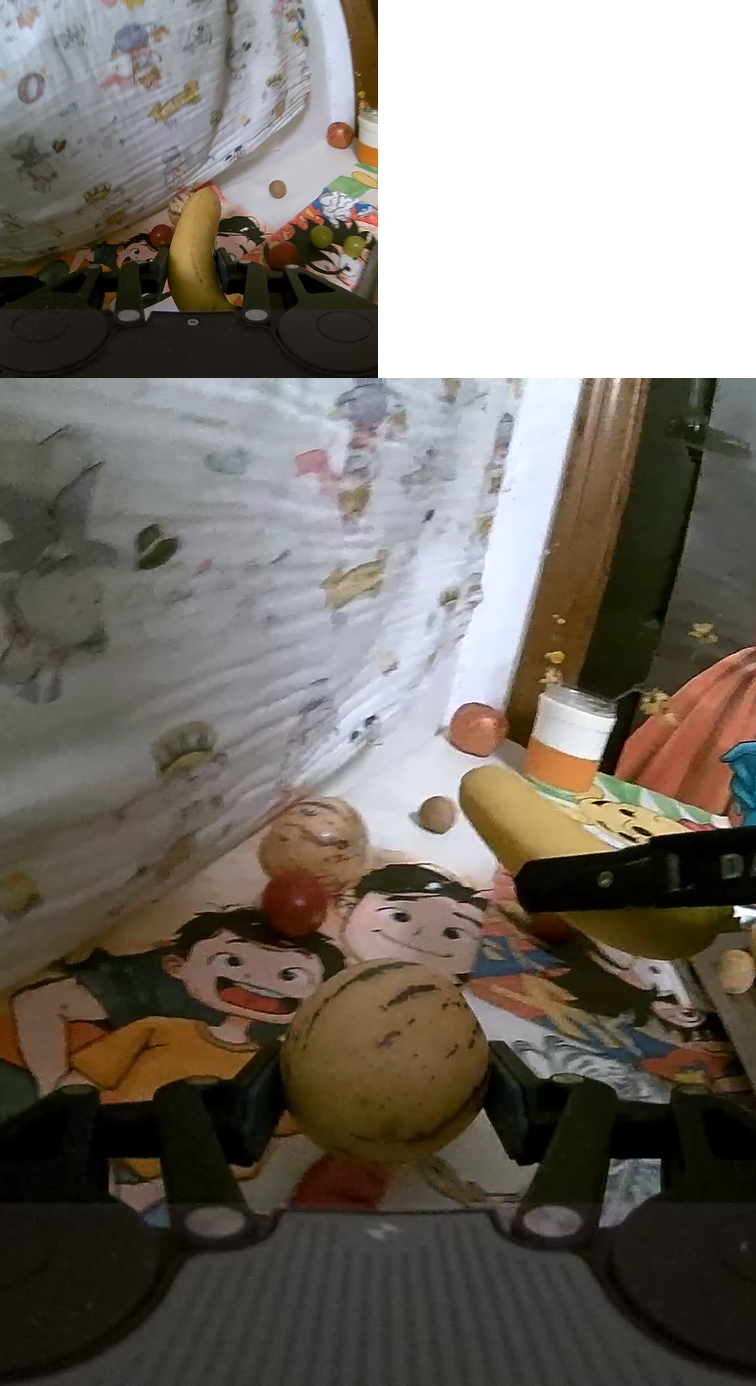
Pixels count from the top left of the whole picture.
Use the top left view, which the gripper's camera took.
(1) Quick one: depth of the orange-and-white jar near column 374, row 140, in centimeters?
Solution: Approx. 28.3 cm.
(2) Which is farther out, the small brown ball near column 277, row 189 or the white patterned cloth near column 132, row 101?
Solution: The small brown ball.
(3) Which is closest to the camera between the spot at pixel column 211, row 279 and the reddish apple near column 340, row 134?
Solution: The spot at pixel column 211, row 279.
